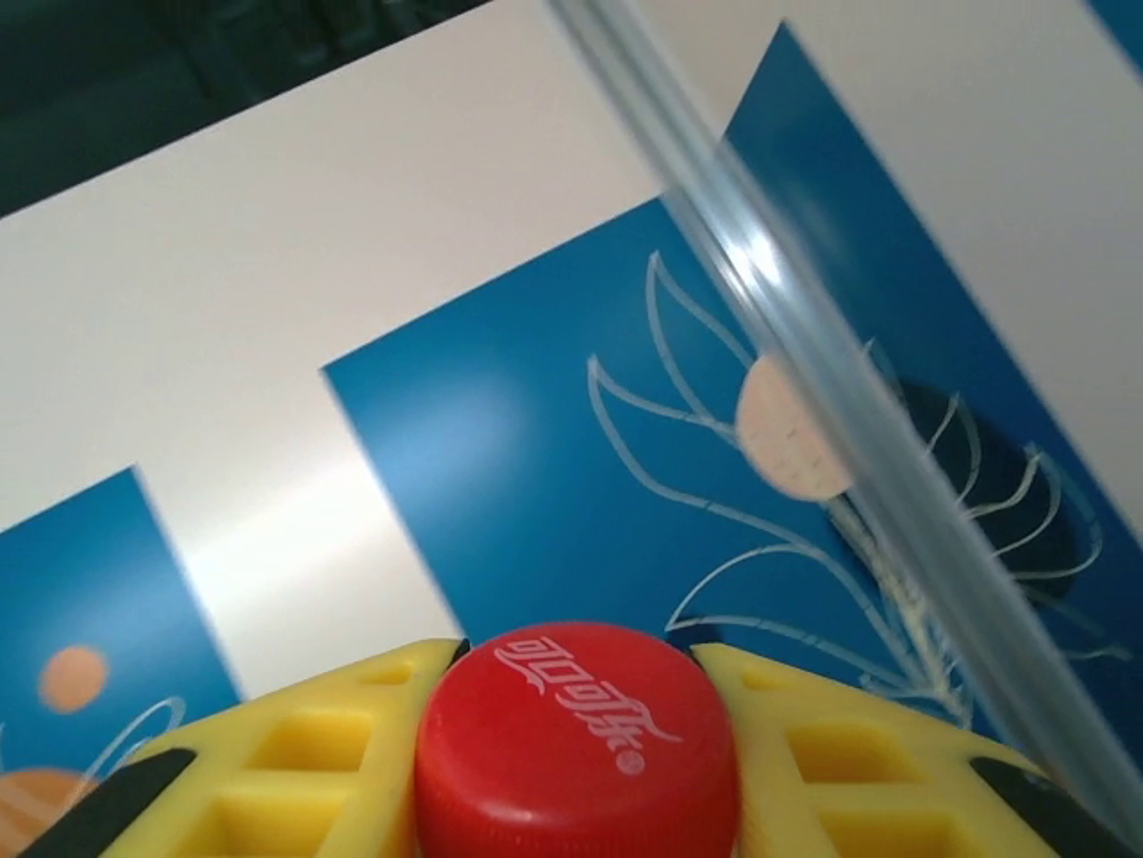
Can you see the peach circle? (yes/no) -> yes
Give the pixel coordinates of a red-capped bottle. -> (575,737)
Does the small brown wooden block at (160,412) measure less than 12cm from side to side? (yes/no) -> There isn't a small brown wooden block in this view.
